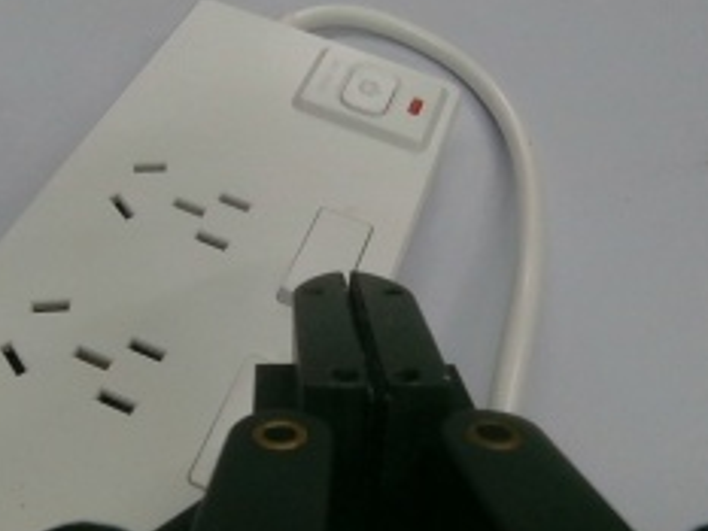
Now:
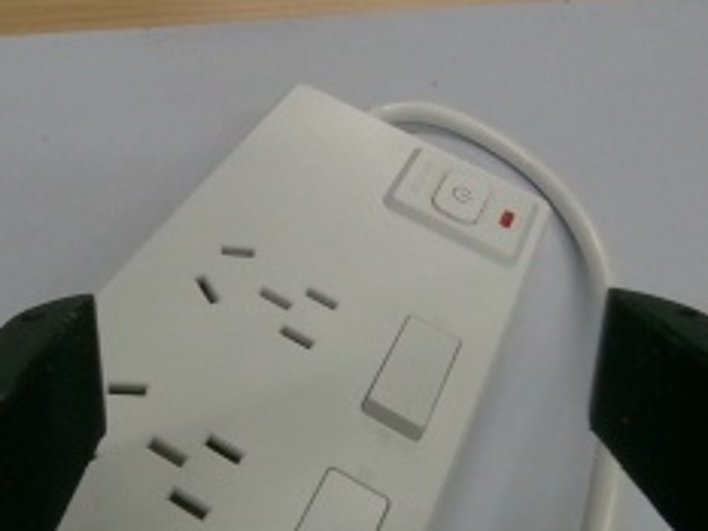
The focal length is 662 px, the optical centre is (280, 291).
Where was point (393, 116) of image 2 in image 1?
[307, 22]
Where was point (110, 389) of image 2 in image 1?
[34, 309]
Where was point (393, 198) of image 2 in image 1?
[301, 99]
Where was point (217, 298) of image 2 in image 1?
[132, 214]
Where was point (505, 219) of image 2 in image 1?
[414, 107]
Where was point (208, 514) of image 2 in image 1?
[134, 408]
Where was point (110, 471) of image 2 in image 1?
[39, 381]
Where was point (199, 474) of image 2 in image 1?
[123, 375]
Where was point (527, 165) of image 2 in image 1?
[445, 55]
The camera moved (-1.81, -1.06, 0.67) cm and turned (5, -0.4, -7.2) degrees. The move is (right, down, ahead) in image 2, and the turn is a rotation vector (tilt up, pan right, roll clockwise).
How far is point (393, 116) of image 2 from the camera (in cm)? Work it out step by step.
Same point in image 1: (307, 22)
Lens distortion: small
Corrected for the turn = (307, 22) rotated by (-5, 0.4, 7.2) degrees = (340, 92)
Shift in x = 340 − 393 = -53 px
Pixels from centre = 340 − 280 = 60 px
Depth = (focal length × move right − pixels from centre × move ahead) / shift = (662 × (-1.81) − 60 × 0.67) / (-53) = (-1198.22 − 40.2) / (-53) = -1238.42 / (-53) = 23.4 cm
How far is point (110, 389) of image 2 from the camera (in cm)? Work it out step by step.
Same point in image 1: (34, 309)
Lens distortion: small
Corrected for the turn = (34, 309) rotated by (-5, 0.4, 7.2) degrees = (34, 336)
Shift in x = 34 − 110 = -76 px
Pixels from centre = 34 − 280 = -246 px
Depth = (focal length × move right − pixels from centre × move ahead) / shift = (662 × (-1.81) − (-246) × 0.67) / (-76) = (-1198.22 − (-164.82)) / (-76) = -1033.4 / (-76) = 13.6 cm
